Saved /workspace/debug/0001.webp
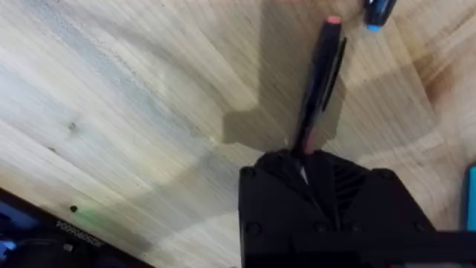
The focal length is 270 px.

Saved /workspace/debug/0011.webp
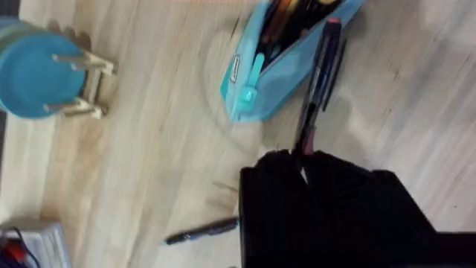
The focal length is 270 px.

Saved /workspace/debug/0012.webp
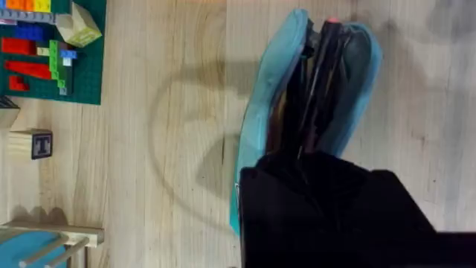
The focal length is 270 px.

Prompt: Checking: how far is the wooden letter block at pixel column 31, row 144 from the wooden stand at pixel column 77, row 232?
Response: Best guess: 0.113 metres.

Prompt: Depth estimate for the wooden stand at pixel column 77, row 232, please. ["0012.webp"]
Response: Around 0.318 metres.

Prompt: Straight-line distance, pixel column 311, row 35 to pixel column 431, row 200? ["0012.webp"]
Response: Just about 0.214 metres.

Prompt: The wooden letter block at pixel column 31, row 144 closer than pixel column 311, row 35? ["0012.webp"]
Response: no

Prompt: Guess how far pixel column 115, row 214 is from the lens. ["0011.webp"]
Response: Close to 0.459 metres.

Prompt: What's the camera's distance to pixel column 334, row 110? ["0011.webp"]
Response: Roughly 0.356 metres from the viewpoint.

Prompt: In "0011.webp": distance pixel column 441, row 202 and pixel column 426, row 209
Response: About 0.021 metres apart.

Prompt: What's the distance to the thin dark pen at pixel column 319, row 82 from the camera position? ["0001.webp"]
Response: It's about 0.187 metres away.

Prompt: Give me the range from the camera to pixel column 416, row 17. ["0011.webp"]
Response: Close to 0.316 metres.

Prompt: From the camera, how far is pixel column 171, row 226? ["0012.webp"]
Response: The depth is 0.319 metres.

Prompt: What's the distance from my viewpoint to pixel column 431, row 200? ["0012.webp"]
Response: 0.285 metres, roughly.

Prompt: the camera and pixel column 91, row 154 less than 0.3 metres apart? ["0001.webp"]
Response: yes

